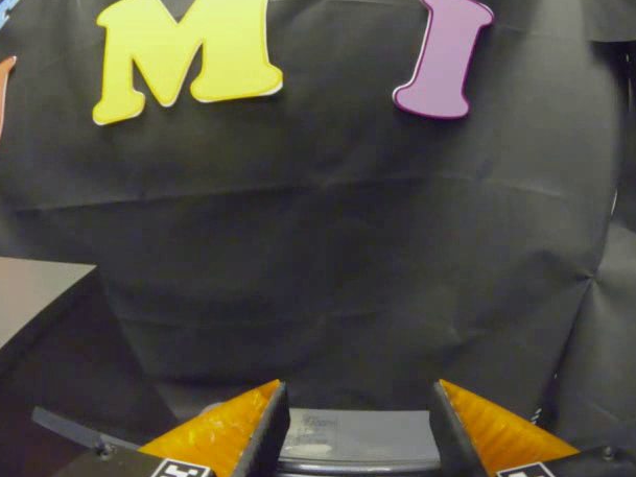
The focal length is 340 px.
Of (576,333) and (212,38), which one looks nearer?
(212,38)

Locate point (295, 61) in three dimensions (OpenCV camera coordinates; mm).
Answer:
(-37, -251, 361)

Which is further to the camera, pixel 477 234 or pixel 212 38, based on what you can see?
pixel 477 234

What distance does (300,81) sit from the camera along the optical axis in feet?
1.23

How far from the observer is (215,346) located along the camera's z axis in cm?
54.6

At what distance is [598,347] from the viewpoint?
15.75 inches

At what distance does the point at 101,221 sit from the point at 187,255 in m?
0.17

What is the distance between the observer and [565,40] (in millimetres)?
296

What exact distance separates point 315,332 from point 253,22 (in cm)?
53.2

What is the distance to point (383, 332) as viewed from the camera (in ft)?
1.74

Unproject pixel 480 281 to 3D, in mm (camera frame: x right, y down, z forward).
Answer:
(249, 74, 472)

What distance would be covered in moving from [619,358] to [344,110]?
0.64 meters

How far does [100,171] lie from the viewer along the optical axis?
16.78 inches

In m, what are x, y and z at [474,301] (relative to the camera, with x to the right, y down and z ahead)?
(0.246, 0.113, 0.484)

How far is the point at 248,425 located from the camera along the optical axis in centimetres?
10.4

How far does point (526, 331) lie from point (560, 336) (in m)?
0.07

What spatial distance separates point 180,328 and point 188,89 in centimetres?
43.3

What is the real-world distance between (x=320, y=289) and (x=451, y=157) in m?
0.29

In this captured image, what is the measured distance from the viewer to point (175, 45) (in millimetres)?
338

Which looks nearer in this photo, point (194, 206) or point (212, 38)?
point (212, 38)

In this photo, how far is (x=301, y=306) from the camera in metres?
0.51
